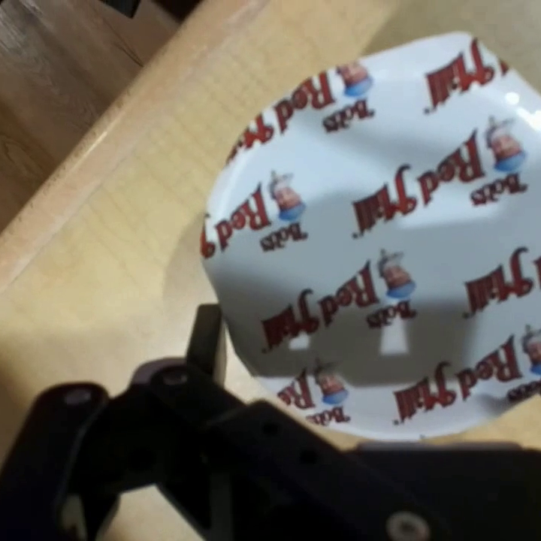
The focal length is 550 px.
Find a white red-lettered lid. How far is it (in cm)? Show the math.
Position in the image: (406, 234)
Edge pixels: (345, 65), (476, 423)
Size in the image = sqrt((476 - 345)^2 + (423 - 65)^2) = 381 px
True size: about 9.1 cm
Depth = focal length * true size / size in the image = 550 * 9.1 / 381 = 13.1 cm
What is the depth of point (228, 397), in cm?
10.9
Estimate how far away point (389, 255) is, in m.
0.129
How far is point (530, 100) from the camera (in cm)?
11.3
